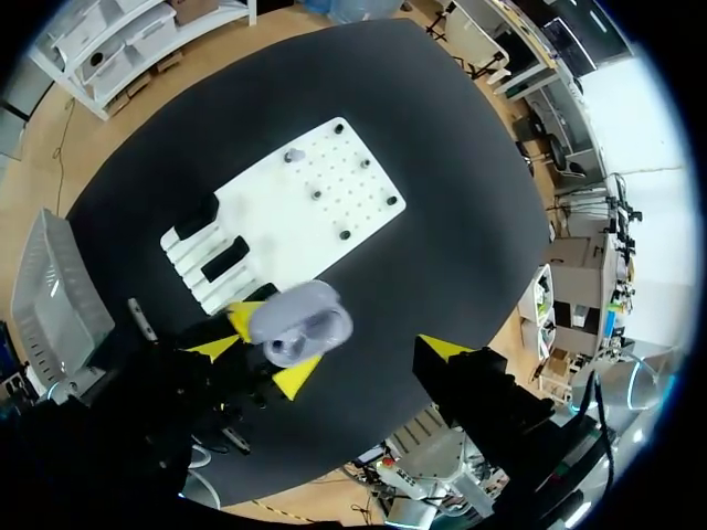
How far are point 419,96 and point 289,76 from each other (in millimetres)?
221

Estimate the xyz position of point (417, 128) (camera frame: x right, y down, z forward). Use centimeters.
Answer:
(12.5, -20.8, 32.0)

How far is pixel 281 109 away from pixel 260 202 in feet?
0.461

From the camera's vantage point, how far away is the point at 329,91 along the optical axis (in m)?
0.285

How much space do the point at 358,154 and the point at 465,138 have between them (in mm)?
230

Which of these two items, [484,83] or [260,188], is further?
[484,83]

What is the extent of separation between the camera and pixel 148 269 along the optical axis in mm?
237

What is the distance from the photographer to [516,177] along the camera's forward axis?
386 millimetres

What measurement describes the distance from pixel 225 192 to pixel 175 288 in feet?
0.464

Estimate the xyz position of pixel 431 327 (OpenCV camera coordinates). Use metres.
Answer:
(0.145, 0.110, 0.337)

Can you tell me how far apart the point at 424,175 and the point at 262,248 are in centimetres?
25.6

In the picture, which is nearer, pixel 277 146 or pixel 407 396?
pixel 277 146

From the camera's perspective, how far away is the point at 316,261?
283 mm

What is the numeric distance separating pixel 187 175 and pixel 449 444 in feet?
2.402

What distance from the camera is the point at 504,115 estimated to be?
1.269m

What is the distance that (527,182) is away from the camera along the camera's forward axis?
399 mm

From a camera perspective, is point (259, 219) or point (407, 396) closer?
point (259, 219)

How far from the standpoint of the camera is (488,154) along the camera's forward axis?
0.362 m

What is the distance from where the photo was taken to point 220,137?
10.01 inches

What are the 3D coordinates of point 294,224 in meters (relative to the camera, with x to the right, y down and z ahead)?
(-0.054, -0.039, 0.276)

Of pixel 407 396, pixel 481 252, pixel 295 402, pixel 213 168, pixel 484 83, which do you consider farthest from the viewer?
pixel 484 83

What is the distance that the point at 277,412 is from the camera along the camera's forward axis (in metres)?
0.282

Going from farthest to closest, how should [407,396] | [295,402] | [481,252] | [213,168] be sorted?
1. [481,252]
2. [407,396]
3. [295,402]
4. [213,168]
